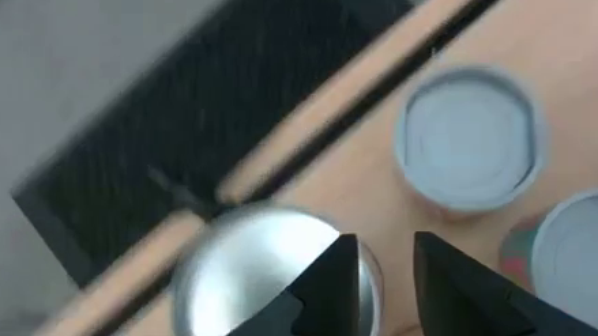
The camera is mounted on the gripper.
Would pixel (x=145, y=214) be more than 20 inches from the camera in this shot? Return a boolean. True
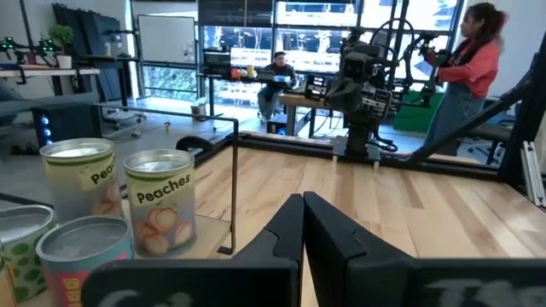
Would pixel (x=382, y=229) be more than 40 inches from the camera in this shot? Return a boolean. False
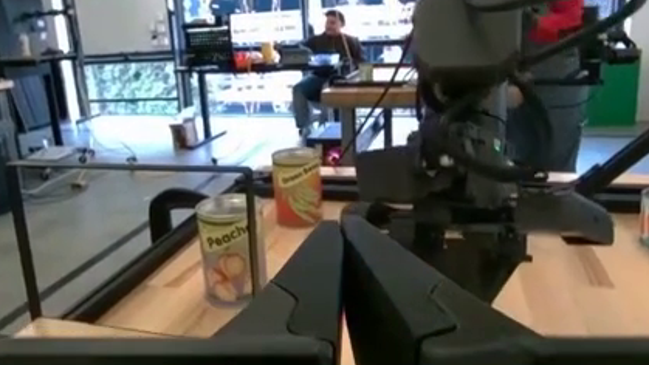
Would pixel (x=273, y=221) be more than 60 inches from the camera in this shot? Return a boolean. False
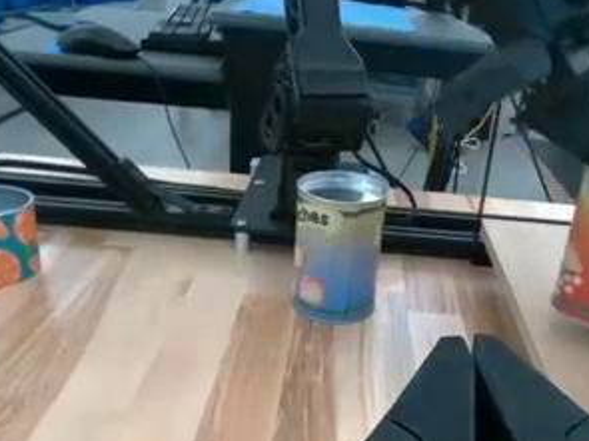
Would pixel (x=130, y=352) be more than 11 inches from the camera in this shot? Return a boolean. True
